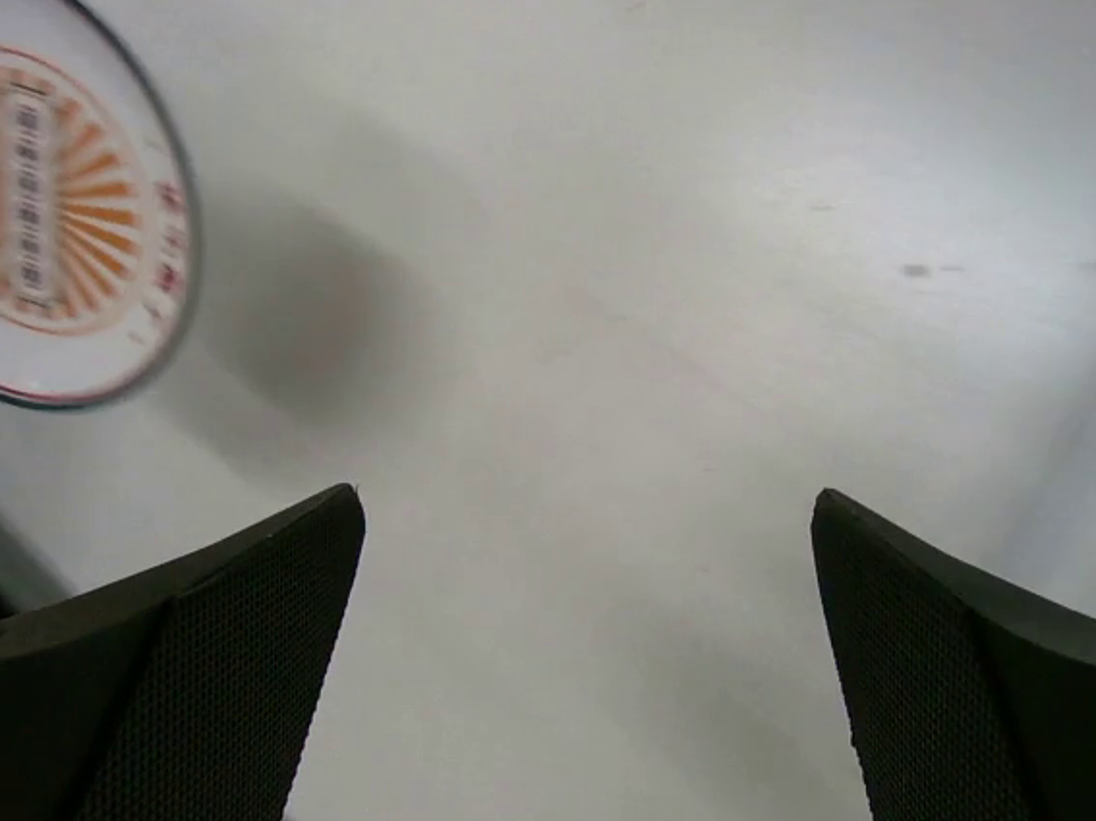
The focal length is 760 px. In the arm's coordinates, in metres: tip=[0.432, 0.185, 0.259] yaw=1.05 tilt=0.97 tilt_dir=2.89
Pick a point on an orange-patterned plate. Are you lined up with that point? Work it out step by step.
Orange-patterned plate: pixel (101, 246)
Going straight down, the gripper lands at: (781, 470)
Gap right in the picture ≈ -0.251 m
Gap up in the picture ≈ 0.091 m
Picture right, in the arm's axes = (cos(yaw), sin(yaw)) = (cos(1.05), sin(1.05)) = (0.498, 0.867)
Picture up, in the arm's axes = (-sin(yaw), cos(yaw)) = (-0.867, 0.498)
Move = gap right * picture right + gap up * picture up = -0.251 * (0.498, 0.867) + 0.091 * (-0.867, 0.498) = (-0.204, -0.172) m
Target = tip + move = (0.432, 0.185) + (-0.204, -0.172) = (0.228, 0.013) m
Length of the move = sqrt((-0.204)^2 + (-0.172)^2) = 0.267 m
Lined up (within 0.02 m)? 0.267 >= 0.02, so no
